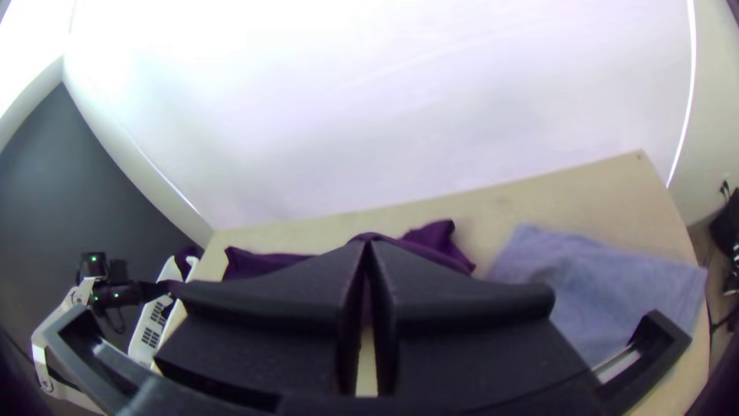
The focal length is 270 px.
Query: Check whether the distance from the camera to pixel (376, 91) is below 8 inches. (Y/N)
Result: N
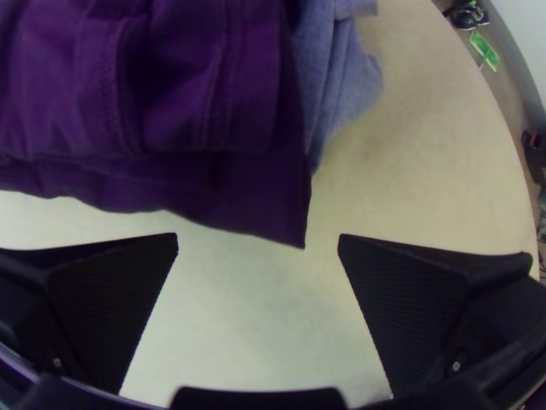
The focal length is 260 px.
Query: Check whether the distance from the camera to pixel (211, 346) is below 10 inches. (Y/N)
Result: Y
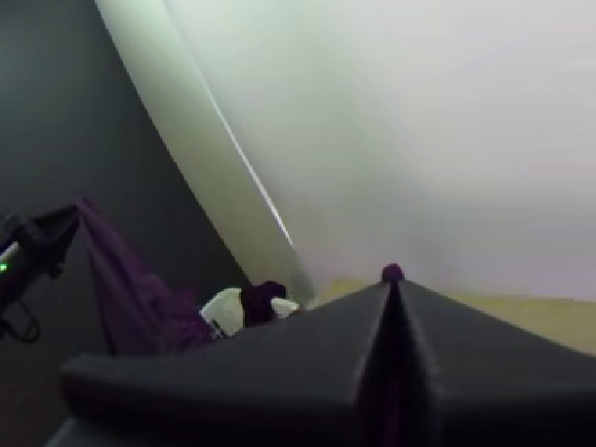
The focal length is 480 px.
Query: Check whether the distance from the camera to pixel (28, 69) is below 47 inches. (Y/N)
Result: N
